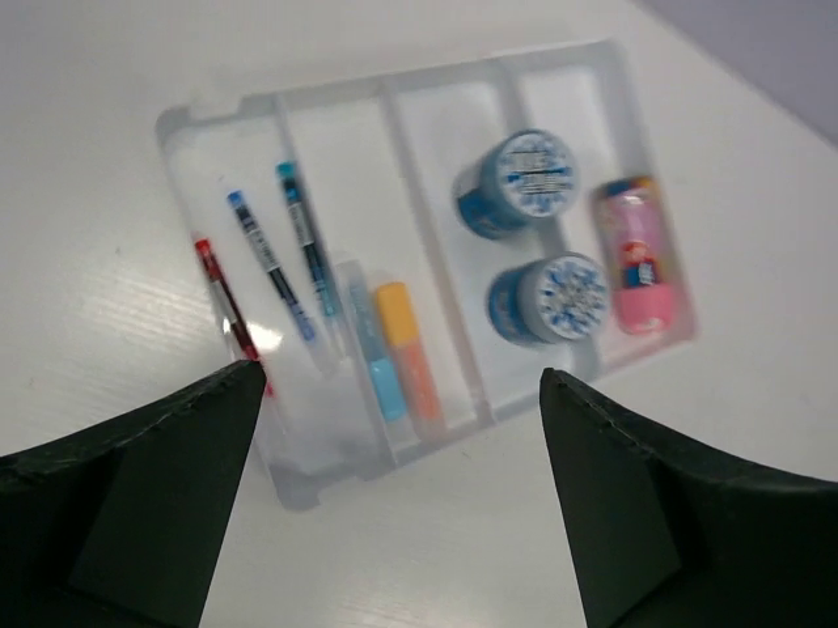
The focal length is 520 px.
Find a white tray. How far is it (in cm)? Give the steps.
Position in the image: (382, 147)
Edges: (382, 76), (497, 419)
Size in pixels = √((497 − 382)² + (419 − 76)²) = 362 px
True size ≈ 27.5 cm
Depth = focal length × true size ÷ size in pixels = 520 × 27.5 ÷ 362 = 39.5 cm
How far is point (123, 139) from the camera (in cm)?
32.8
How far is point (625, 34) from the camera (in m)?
0.48
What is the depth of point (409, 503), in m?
0.39
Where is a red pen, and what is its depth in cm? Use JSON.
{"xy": [219, 287], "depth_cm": 34.1}
